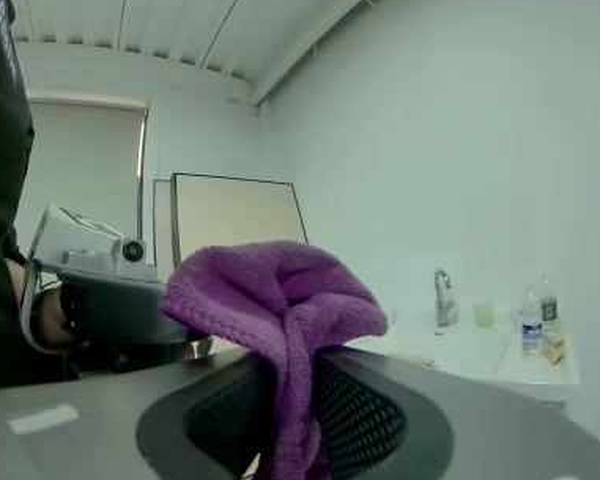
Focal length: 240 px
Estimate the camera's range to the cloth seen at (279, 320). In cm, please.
9.9 cm
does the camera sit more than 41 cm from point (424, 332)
yes
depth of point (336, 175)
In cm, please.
156.9 cm
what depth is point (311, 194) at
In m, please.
1.772 m
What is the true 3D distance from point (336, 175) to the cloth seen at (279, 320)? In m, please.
1.565 m
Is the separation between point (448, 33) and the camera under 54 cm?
no
